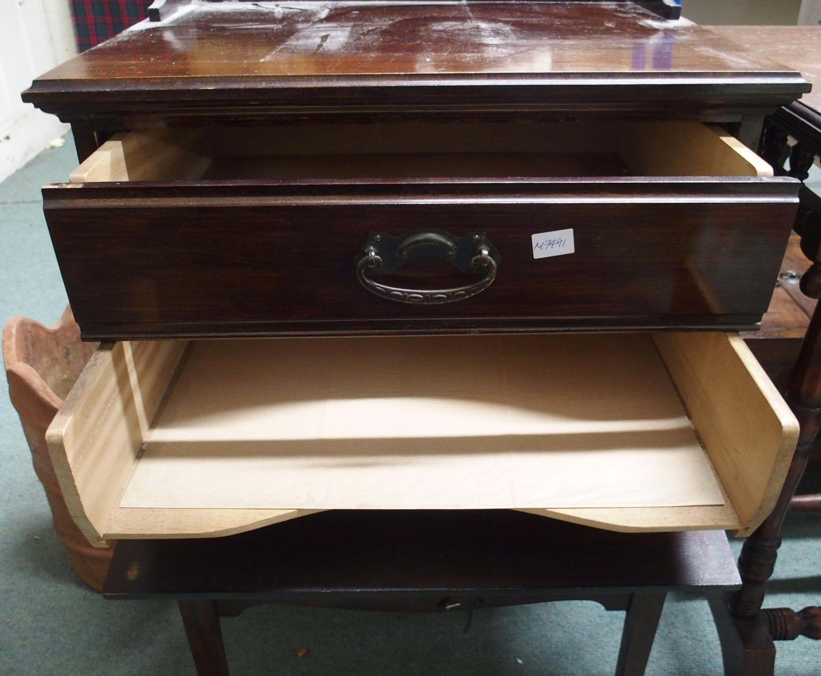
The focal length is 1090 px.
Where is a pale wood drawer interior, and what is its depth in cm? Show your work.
Position in the image: (420, 431)
Endpoints: (47, 436), (794, 425)
Span in pixels = √((794 - 47)² + (436 - 425)²) = 747 px
Physical span ≈ 49.0 cm
Distance = focal length × physical span / span in pixels = 1090 × 49.0 / 747 = 71.5 cm
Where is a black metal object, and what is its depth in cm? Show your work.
Position in the image: (426, 248)
Endpoints: (355, 264), (498, 262)
Span in pixels = √((498 - 355)² + (264 - 262)²) = 143 px
Physical span ≈ 8.3 cm
Distance = focal length × physical span / span in pixels = 1090 × 8.3 / 143 = 63.3 cm
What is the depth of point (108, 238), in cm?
62.7
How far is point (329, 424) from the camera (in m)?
0.736
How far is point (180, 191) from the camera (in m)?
0.617
